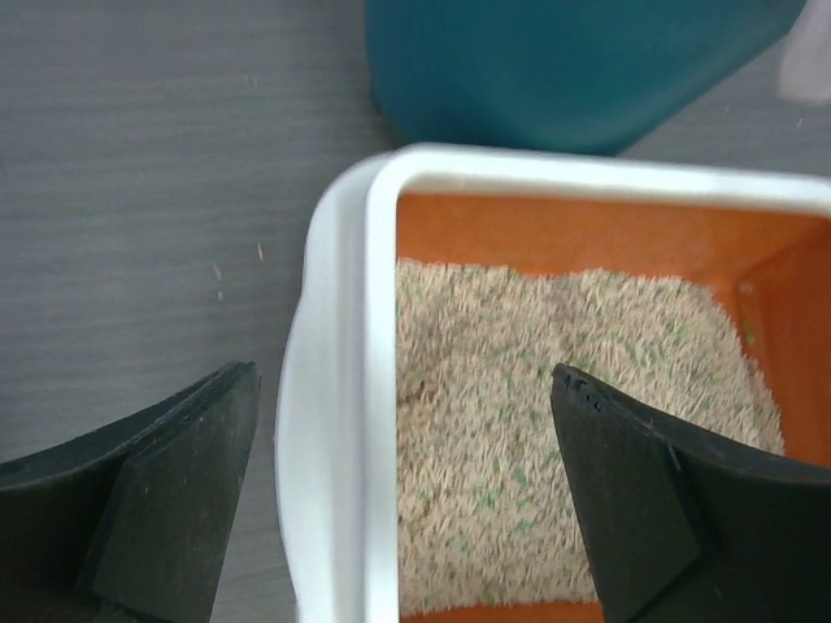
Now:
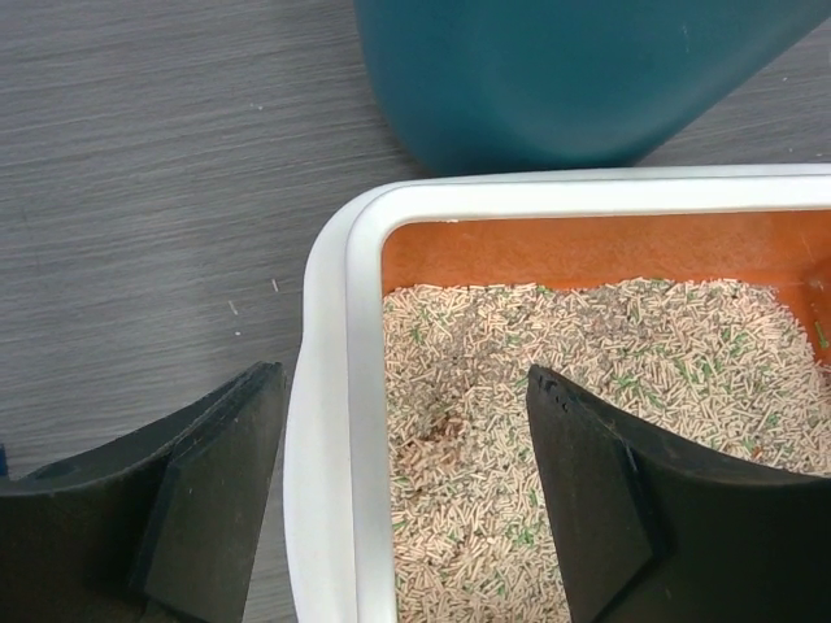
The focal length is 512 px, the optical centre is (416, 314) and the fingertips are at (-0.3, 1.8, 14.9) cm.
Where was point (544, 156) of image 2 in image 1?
[533, 143]
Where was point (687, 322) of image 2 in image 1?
[638, 312]
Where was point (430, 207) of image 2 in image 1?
[442, 168]
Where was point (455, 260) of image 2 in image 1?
[437, 238]
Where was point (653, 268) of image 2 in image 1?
[611, 262]
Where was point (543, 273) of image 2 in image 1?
[515, 258]
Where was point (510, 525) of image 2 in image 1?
[475, 487]
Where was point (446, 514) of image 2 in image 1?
[418, 472]
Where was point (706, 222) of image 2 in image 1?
[664, 217]
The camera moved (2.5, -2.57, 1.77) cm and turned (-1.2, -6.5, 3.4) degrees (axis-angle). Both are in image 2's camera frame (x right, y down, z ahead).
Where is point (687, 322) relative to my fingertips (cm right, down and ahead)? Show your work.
In image 1: (638, 312)
Lens distortion: small
Without the rotation = (638, 312) rotated by (1.2, 6.5, -3.4) degrees = (710, 285)
Shift in y = 285 - 322 = -37 px
Pixels from centre = 285 - 314 = -29 px
Depth = (focal length * move down - pixels from centre * move ahead) / shift = (512 * (-2.57) - (-29) * 1.77) / (-37) = (-1315.84 - (-51.33)) / (-37) = -1264.51 / (-37) = 34.2 cm
Right of the camera ~ 18.2 cm
Down from the camera ~ 0.6 cm
Offset = (right, down, depth) - fingertips = (18.2, 0.6, 34.2) - (-0.3, 1.8, 14.9) = (18.5, -1.2, 19.3) cm
Between the fingers? no
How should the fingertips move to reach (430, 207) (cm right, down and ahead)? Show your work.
In image 1: (442, 168)
Lens distortion: small
Without the rotation = (442, 168) rotated by (1.2, 6.5, -3.4) degrees = (492, 152)
Shift in x = 492 - 430 = 62 px
Pixels from centre = 492 - 416 = 76 px
Depth = (focal length * move right - pixels from centre * move ahead) / shift = (512 * 2.5 - 76 * 1.77) / 62 = (1280 - 134.52) / 62 = 1145.48 / 62 = 18.5 cm
Right of the camera = (x - centre x) * depth / focal length = (430 - 416) * 18.5 / 512 = 0.5 cm
Down from the camera = (y - centre y) * depth / focal length = (207 - 314) * 18.5 / 512 = -3.9 cm
Offset = (right, down, depth) - fingertips = (0.5, -3.9, 18.5) - (-0.3, 1.8, 14.9) = (0.8, -5.7, 3.6) cm
Between the fingers? no
